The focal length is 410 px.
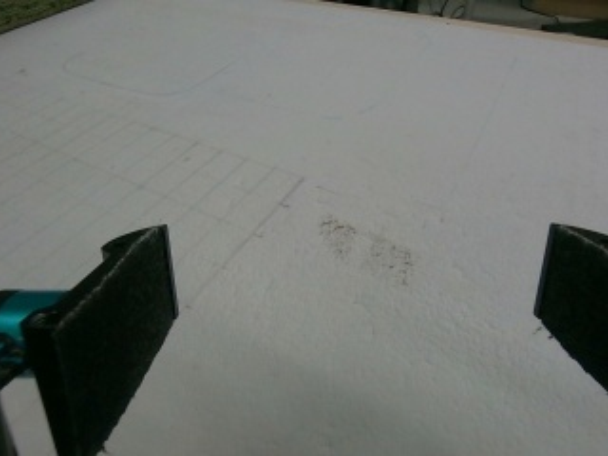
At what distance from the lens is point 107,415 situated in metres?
0.071

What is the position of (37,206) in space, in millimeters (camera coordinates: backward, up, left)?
(-225, 12, 144)

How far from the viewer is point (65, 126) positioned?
28.5cm

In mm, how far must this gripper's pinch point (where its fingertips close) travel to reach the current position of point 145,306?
52

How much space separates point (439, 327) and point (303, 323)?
53mm

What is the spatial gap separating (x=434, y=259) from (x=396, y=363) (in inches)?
2.14

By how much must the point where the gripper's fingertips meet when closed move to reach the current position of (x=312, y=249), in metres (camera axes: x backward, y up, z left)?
(-0.079, -0.004, 0.007)

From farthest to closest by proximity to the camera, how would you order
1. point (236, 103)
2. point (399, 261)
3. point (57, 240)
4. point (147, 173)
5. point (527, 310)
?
point (236, 103) > point (147, 173) > point (57, 240) > point (399, 261) > point (527, 310)

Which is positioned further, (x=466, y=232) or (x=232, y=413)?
(x=466, y=232)

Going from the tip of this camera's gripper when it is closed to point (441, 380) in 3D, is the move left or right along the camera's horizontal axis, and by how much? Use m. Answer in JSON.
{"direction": "right", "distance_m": 0.038}

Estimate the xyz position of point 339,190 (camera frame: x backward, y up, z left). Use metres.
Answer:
(-0.220, 0.020, -0.019)

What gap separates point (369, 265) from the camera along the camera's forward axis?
18.3 centimetres

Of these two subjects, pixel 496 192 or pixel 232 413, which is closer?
pixel 232 413

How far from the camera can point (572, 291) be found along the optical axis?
8.3cm

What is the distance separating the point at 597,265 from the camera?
3.03 inches

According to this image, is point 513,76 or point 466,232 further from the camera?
point 513,76

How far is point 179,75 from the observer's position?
332mm

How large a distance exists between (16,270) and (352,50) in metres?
0.288

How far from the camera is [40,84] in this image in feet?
1.099

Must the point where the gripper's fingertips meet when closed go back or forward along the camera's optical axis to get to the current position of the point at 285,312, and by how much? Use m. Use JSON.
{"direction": "forward", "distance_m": 0.056}

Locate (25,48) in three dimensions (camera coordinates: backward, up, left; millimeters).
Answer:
(-393, 170, 264)

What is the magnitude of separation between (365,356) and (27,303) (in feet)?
0.367

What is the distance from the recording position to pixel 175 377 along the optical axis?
151 millimetres

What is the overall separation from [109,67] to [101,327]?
0.347m

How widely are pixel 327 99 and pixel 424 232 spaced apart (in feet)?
0.455

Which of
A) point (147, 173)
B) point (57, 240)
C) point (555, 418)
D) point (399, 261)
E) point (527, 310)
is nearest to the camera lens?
point (555, 418)

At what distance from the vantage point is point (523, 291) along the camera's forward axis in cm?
16.8
